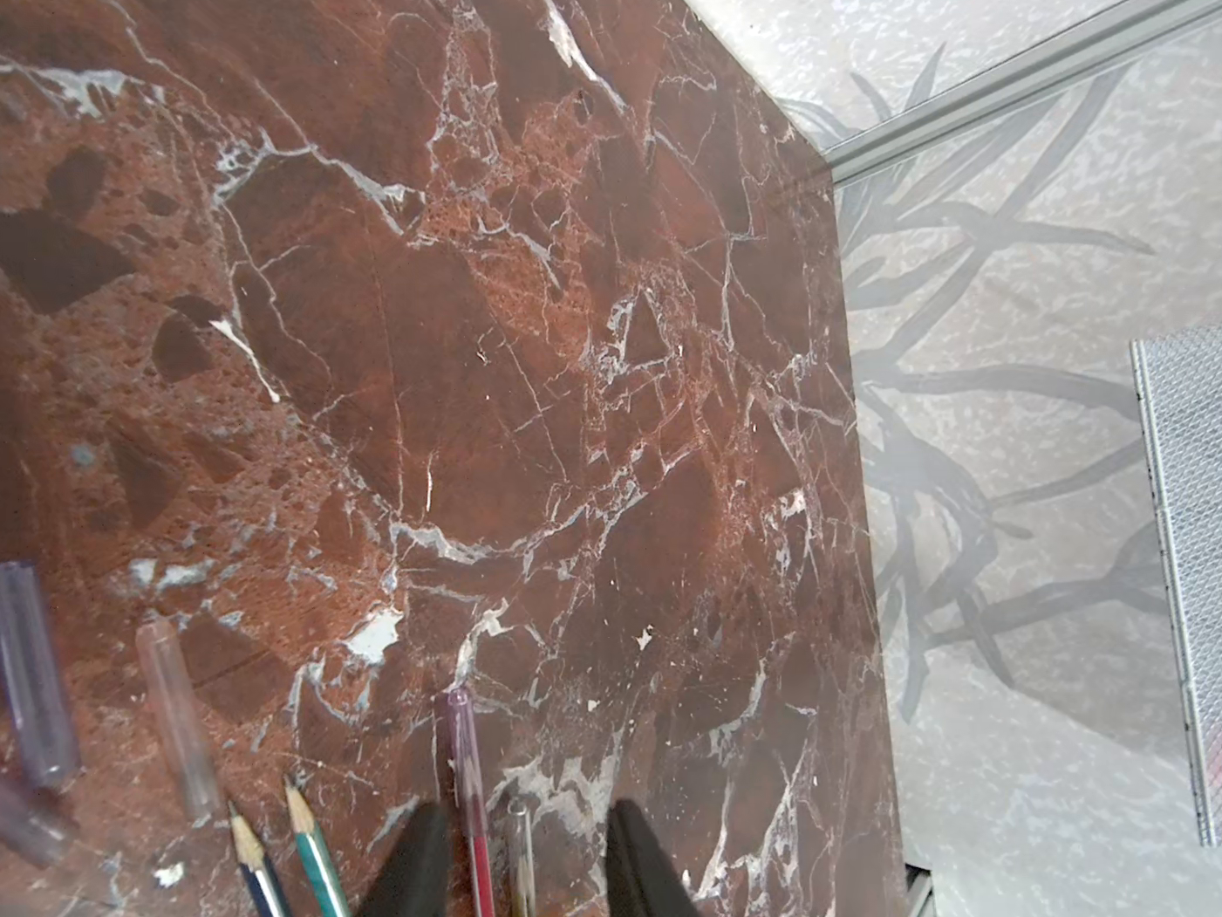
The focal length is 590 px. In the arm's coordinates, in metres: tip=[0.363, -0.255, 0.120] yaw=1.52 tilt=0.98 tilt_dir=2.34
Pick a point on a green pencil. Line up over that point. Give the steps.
Green pencil: at (312, 846)
Going straight down, the gripper lands at: (260, 737)
Offset right in the image ≈ 0.015 m
Offset up in the image ≈ -0.030 m
Image right, in the arm's axes = (cos(yaw), sin(yaw)) = (cos(1.52), sin(1.52)) = (0.051, 0.999)
Image up, in the arm's axes = (-sin(yaw), cos(yaw)) = (-0.999, 0.051)
Move = offset right · image right + offset up · image up = 0.015 · (0.051, 0.999) + (-0.030) · (-0.999, 0.051) = (0.031, 0.013) m
Target = tip + move = (0.363, -0.255) + (0.031, 0.013) = (0.394, -0.242) m
Distance to move = √(0.031² + 0.013²) = 0.034 m
Lined up to begin with (within 0.02 m)? 0.034 ≥ 0.02, so no
